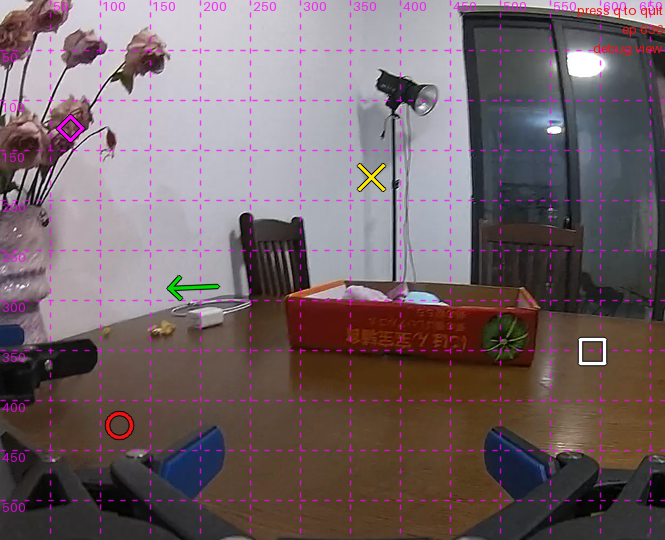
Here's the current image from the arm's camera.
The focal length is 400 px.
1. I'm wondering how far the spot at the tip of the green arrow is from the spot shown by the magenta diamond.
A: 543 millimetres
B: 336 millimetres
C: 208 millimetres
A
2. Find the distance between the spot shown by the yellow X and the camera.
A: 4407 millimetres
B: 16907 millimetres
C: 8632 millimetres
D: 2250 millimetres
D
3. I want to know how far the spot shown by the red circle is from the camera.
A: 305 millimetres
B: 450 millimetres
A
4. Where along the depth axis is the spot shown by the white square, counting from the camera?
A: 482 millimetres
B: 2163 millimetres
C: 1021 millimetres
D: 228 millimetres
A
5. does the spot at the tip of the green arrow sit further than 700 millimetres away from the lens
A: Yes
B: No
A
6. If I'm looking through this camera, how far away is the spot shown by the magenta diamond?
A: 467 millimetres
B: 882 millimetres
A
